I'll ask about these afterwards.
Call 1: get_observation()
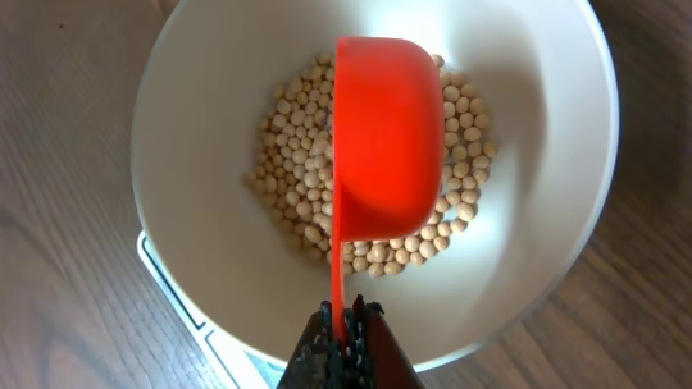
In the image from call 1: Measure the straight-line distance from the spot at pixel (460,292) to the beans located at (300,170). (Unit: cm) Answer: Approximately 9.3 cm
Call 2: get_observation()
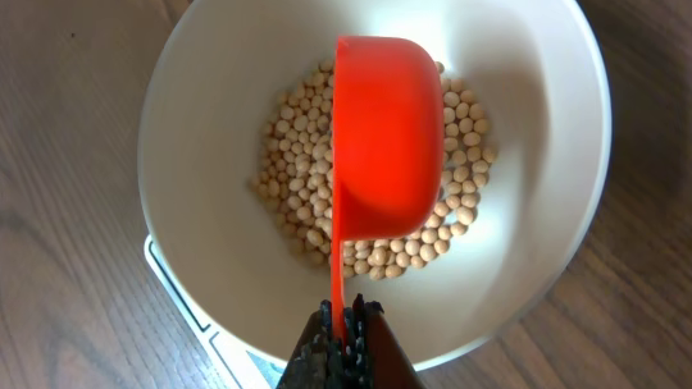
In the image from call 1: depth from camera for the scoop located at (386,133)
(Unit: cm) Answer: Approximately 10.3 cm
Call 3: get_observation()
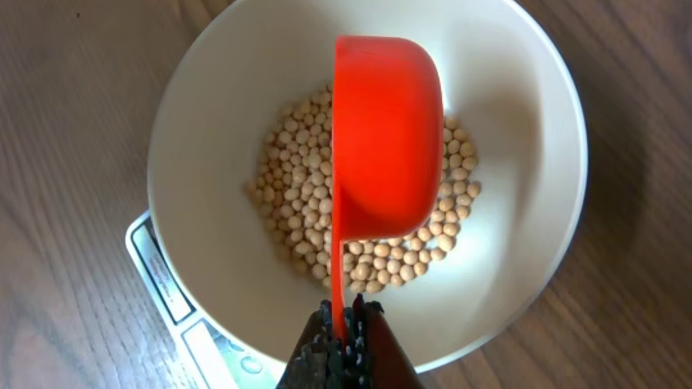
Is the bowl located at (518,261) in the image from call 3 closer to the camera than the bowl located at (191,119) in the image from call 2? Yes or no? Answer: Yes
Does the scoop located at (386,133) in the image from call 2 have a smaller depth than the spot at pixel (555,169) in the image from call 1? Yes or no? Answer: Yes
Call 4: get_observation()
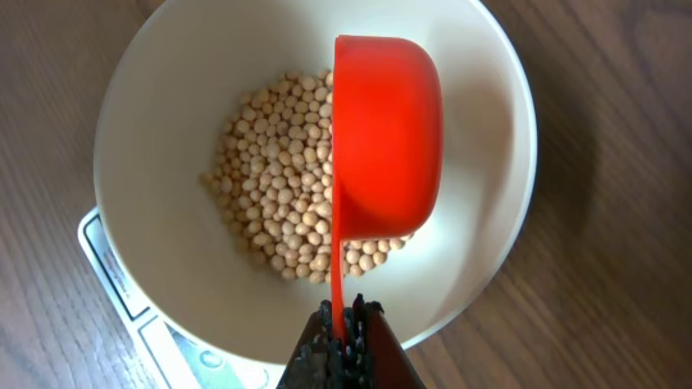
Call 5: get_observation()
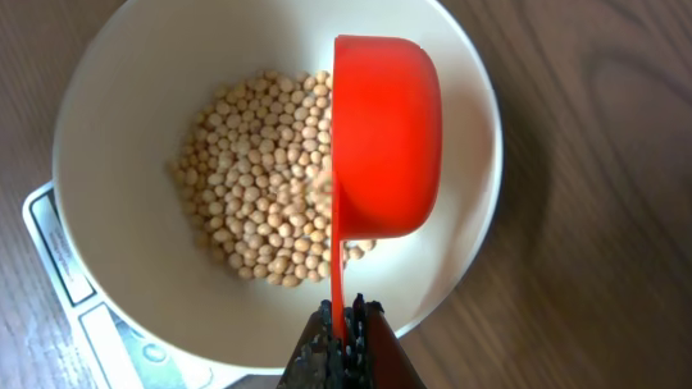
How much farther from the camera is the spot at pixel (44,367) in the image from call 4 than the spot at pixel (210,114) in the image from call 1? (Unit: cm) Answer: 7.0 cm
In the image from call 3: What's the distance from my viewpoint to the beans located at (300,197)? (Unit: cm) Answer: Approximately 21.8 cm
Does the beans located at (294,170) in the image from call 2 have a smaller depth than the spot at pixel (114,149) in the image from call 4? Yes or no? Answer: No
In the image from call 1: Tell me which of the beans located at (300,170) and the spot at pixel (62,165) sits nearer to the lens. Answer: The beans located at (300,170)
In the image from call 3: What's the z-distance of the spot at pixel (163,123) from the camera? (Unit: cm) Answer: Approximately 17.4 cm
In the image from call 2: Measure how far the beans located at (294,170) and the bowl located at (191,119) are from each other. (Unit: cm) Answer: Approximately 5.5 cm
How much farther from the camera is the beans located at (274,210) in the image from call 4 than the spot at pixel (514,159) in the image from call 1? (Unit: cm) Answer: 3.8 cm
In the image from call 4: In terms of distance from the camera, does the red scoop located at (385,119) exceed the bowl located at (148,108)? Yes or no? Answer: No
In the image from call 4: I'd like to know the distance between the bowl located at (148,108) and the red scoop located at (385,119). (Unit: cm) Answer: Approximately 12.3 cm
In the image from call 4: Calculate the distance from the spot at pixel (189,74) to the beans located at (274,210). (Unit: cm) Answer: Approximately 7.6 cm
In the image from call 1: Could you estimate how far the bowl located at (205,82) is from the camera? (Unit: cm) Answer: Approximately 18.0 cm
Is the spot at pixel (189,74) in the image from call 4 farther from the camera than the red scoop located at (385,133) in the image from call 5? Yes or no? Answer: Yes
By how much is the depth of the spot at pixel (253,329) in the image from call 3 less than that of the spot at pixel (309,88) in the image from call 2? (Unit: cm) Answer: 5.5 cm
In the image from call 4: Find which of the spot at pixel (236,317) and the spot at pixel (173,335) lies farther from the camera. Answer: The spot at pixel (173,335)
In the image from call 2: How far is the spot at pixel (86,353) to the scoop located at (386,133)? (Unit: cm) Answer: Approximately 29.4 cm
